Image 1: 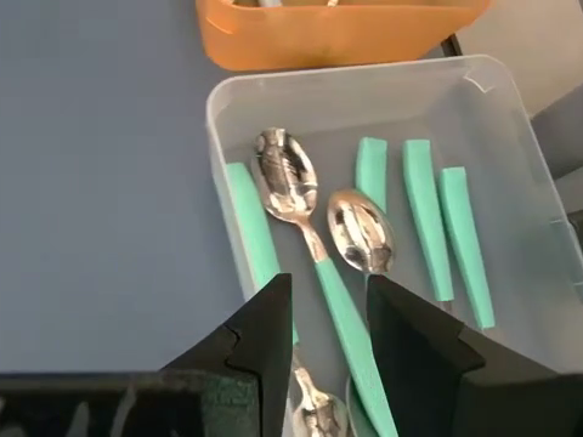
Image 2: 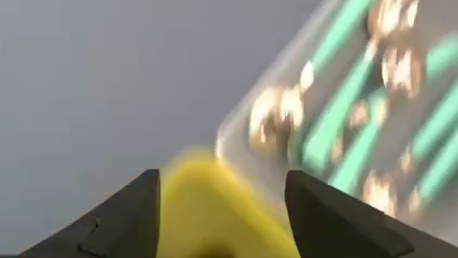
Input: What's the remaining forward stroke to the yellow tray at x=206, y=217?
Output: Around 13.9 centimeters
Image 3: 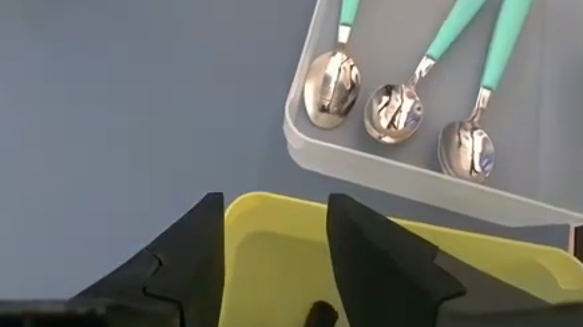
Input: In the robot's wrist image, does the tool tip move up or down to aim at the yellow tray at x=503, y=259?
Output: Down
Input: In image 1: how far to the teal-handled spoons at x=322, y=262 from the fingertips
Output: Around 12.1 centimeters
